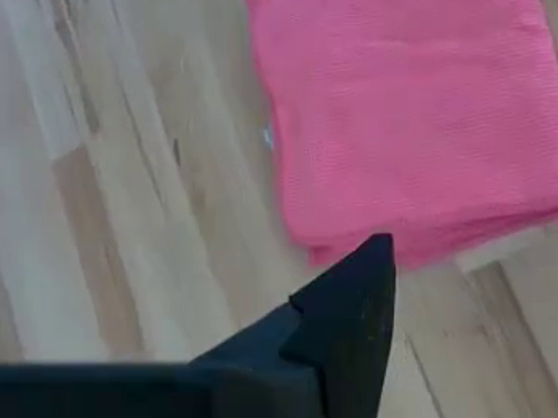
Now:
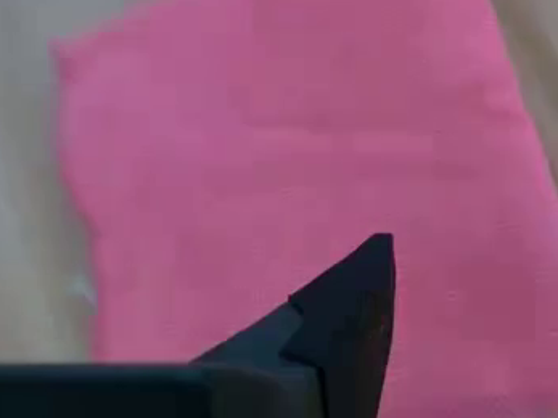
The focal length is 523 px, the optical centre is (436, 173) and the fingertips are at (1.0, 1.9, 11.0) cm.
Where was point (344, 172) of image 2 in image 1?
[426, 67]
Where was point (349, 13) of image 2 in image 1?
out of view
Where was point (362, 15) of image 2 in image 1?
out of view
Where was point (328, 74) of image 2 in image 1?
[418, 4]
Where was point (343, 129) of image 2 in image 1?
[428, 40]
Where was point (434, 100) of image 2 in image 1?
[485, 19]
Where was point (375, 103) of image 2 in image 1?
[447, 22]
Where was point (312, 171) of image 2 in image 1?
[406, 66]
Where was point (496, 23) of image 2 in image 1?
out of view
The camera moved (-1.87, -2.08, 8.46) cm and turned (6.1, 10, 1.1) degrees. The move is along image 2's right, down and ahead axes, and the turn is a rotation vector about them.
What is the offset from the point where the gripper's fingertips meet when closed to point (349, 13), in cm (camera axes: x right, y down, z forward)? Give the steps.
Match in image 1: out of view, so can't triangulate
Depth ≈ 15.9 cm
Right of the camera = (x - centre x) · depth / focal length = (349 - 436) · 15.9 / 523 = -2.6 cm
Down from the camera = (y - centre y) · depth / focal length = (13 - 173) · 15.9 / 523 = -4.9 cm
Offset = (right, down, depth) - fingertips = (-2.6, -4.9, 15.9) - (1.0, 1.9, 11.0) = (-3.6, -6.8, 4.9) cm
Between the fingers? no
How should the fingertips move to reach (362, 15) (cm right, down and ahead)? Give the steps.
Match in image 1: out of view, so can't triangulate
Depth ≈ 15.8 cm
Right of the camera = (x - centre x) · depth / focal length = (362 - 436) · 15.8 / 523 = -2.2 cm
Down from the camera = (y - centre y) · depth / focal length = (15 - 173) · 15.8 / 523 = -4.8 cm
Offset = (right, down, depth) - fingertips = (-2.2, -4.8, 15.8) - (1.0, 1.9, 11.0) = (-3.2, -6.7, 4.8) cm
Between the fingers? no
